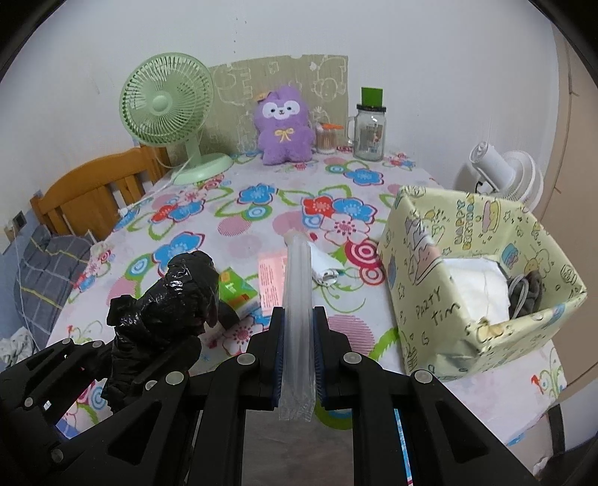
- Tell me the distance between the box at x=482, y=284 and the surface at x=122, y=154.
- 35.9 inches.
- the depth at the surface at x=163, y=246?
- 12.4 inches.
- how far away is the box at x=482, y=284 from the camera in this shot
- 6.9 inches.
- Pick the farther one: the surface at x=122, y=154 or the surface at x=236, y=283.
- The surface at x=122, y=154.
